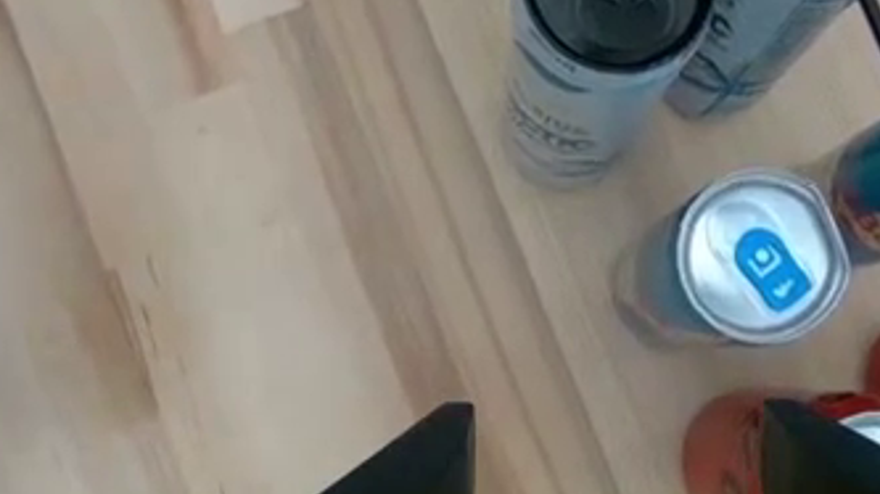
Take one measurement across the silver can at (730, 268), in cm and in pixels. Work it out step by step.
Real size ≈ 5.0 cm
Edge pixels: (687, 204), (779, 342)
Size in pixels = √((779 - 687)² + (342 - 204)²) = 166 px
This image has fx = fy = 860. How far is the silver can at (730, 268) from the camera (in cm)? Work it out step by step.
Distance = focal length · real size / size in pixels = 860 · 5.0 / 166 = 25.9 cm
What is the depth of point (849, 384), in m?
0.39
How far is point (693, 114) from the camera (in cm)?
39.0
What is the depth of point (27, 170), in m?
0.41
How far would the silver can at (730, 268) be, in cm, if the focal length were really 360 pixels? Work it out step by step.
Distance = focal length · real size / size in pixels = 360 · 5.0 / 166 = 10.8 cm
